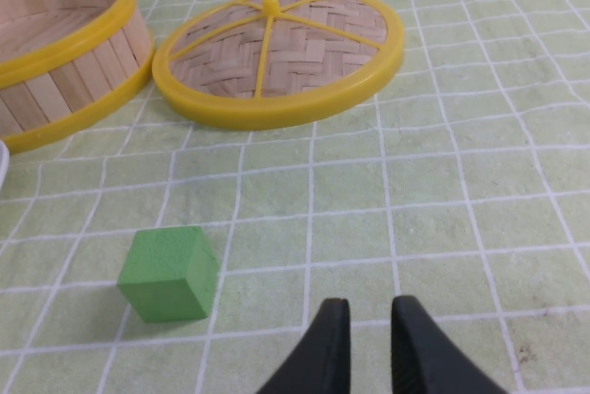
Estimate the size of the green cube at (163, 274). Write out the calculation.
Physical size: about 5.1 cm
Edge pixels: (118, 278), (217, 271)
Size in pixels = sqrt((217 - 118)^2 + (278 - 271)^2) = 99 px
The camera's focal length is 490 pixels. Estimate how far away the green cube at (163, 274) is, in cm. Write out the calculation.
Depth = focal length * physical size / size in pixels = 490 * 5.1 / 99 = 25.2 cm
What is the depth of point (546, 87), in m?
0.375
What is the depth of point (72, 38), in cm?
36.9
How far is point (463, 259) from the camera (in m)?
0.268
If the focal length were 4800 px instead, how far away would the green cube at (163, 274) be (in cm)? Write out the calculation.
Depth = focal length * physical size / size in pixels = 4800 * 5.1 / 99 = 247.3 cm
